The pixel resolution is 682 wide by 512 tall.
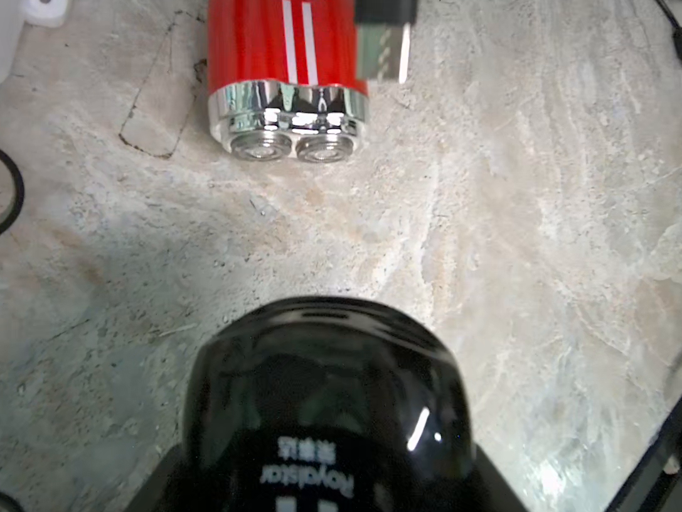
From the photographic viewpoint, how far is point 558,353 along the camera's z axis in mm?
201

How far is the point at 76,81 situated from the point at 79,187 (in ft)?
0.114

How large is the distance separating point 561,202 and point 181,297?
0.180m

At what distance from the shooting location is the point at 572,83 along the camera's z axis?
0.221 m

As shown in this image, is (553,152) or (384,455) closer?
(384,455)

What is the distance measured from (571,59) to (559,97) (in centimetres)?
2.4

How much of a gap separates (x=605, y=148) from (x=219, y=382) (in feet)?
0.765

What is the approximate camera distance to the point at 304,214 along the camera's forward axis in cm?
16.2

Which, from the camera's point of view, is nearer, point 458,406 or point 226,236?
point 458,406

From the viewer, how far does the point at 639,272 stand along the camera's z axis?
0.736ft

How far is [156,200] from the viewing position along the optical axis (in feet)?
0.472

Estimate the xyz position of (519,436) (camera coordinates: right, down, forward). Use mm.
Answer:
(75, 71, 189)

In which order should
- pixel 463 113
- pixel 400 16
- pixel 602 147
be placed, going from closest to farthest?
pixel 400 16, pixel 463 113, pixel 602 147

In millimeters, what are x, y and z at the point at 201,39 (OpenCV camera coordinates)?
(-54, -78, 154)

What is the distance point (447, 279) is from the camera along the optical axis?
0.600 ft

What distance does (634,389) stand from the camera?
0.216m

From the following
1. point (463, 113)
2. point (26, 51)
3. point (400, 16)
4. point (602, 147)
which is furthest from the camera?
point (602, 147)

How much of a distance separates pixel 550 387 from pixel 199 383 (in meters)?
0.174

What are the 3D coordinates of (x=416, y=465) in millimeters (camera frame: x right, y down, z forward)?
(11, 30, 67)

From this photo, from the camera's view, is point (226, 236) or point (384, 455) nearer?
point (384, 455)

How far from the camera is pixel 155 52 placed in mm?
147

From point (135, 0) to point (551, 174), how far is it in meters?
0.197

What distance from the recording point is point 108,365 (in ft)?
0.443
